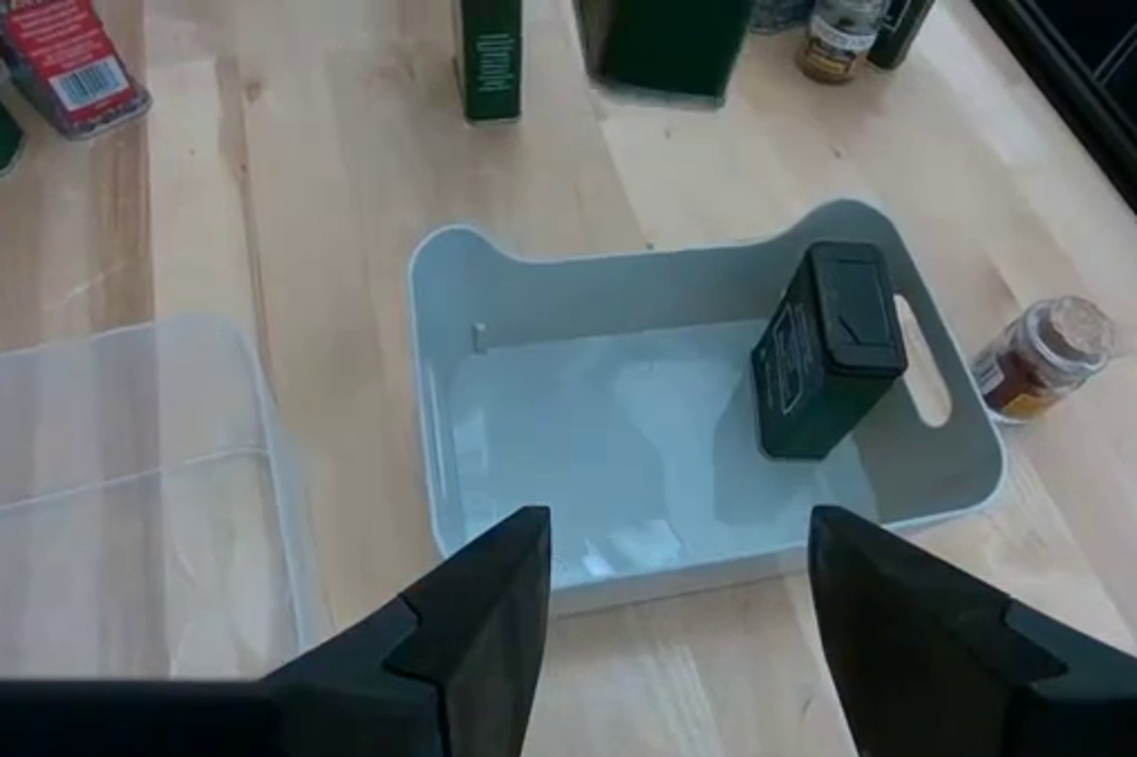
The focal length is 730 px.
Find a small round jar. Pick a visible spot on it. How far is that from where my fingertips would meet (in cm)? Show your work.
Where the fingertips would meet: pixel (681, 529), depth ~ 10.9 cm
Small round jar: pixel (1050, 348), depth ~ 30.9 cm
Ahead = object depth - fingertip depth = 30.9 - 10.9 = 20.0 cm
Right of the fingertips ~ 17.8 cm
Down from the fingertips ~ -4.3 cm
Total distance = sqrt(ahead**2 + right**2 + down**2) = sqrt(20.0**2 + 17.8**2 + (-4.3)**2) = 27.1 cm
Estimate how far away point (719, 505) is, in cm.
31.4
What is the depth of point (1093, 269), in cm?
40.5
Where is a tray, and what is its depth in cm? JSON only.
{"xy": [585, 350], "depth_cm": 34.1}
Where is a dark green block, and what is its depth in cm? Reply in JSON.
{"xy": [827, 357], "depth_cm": 25.9}
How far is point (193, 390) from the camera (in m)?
0.310
